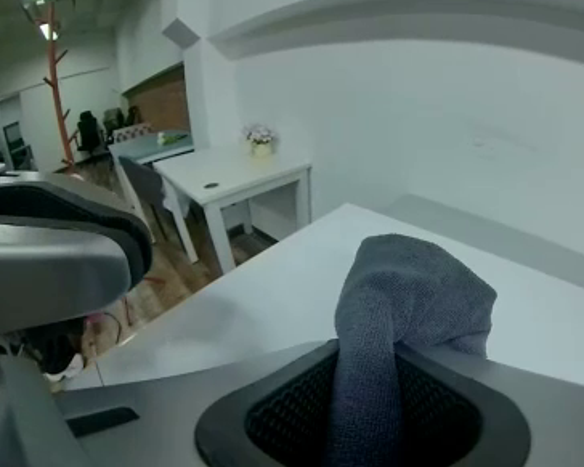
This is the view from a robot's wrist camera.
Estimate the distance between the camera and the spot at (260, 71). Tell me briefly.
Answer: Maybe 1.302m.
Between the spot at (161, 167) and the spot at (435, 37), which is at greater depth? Tell me briefly.
Answer: The spot at (161, 167) is more distant.
What is the range offset of the spot at (528, 259) behind the spot at (530, 278)? Tell me briefly.
Answer: 0.333m behind.
How do the spot at (170, 127) and the spot at (522, 52) compare, which is closer to the camera? Tell me briefly.
Answer: That would be the spot at (522, 52).
Compute the norm of the vector from the spot at (161, 167) to the spot at (522, 52). Tell me briefly.
Answer: Estimated: 1.757m.
